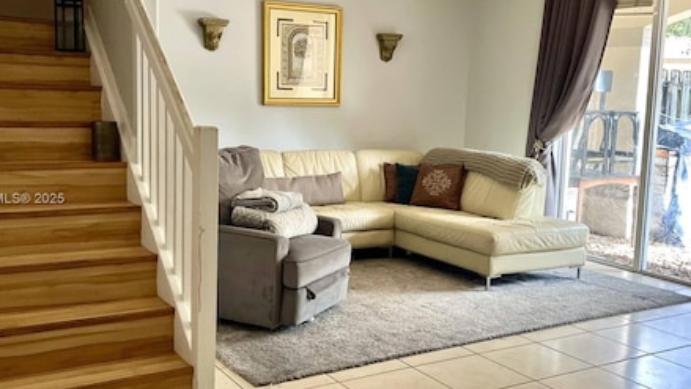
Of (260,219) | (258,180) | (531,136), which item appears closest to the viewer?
(260,219)

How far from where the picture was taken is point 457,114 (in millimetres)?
7426

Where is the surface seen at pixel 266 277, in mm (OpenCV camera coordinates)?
(-426, 454, 4050)

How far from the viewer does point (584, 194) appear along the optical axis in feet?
21.0

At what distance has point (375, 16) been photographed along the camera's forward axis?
6753 mm

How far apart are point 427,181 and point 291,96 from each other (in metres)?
1.37

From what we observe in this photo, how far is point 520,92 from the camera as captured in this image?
6.78 m

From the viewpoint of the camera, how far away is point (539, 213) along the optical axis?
19.1 ft

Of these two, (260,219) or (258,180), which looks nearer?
(260,219)

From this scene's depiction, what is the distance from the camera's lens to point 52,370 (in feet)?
9.71

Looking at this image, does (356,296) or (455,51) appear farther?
(455,51)

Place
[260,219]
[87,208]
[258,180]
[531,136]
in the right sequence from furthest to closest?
[531,136], [258,180], [260,219], [87,208]

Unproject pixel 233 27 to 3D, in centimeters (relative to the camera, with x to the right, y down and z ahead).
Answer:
(-91, -136, 610)

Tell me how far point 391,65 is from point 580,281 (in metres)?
2.68

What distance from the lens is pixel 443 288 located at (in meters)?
5.18

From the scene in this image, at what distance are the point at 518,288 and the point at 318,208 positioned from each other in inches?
67.1

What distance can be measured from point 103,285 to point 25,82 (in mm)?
1459

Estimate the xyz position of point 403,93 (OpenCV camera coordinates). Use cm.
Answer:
(55, -96, 705)

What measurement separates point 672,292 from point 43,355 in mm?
4237

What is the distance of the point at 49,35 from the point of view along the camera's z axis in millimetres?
4573

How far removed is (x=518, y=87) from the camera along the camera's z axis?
268 inches

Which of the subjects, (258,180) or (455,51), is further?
(455,51)

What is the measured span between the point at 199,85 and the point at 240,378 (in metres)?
3.16
